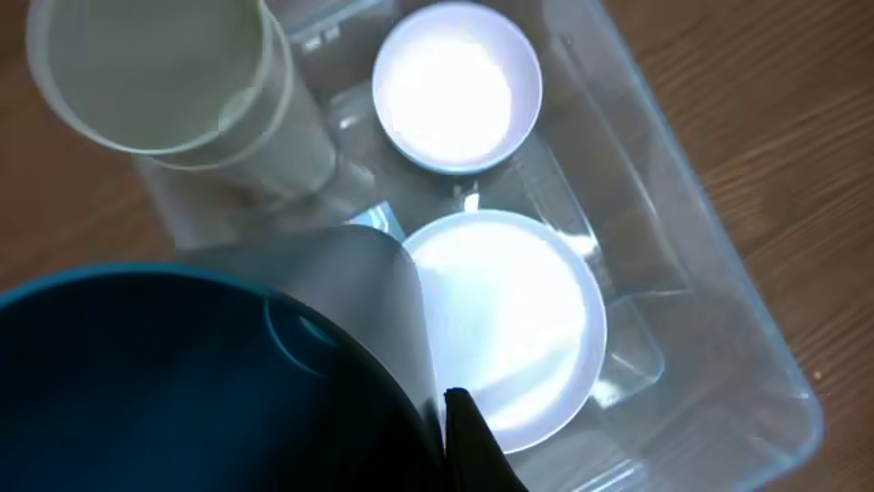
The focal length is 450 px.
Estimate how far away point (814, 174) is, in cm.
40.0
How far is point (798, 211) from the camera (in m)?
0.398
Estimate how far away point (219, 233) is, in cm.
30.8
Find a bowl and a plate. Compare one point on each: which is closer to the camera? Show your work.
Bowl: at (458, 84), depth ≈ 32.8 cm
Plate: at (519, 328), depth ≈ 36.8 cm
Compare the depths: 32.8 < 36.8
Answer: bowl
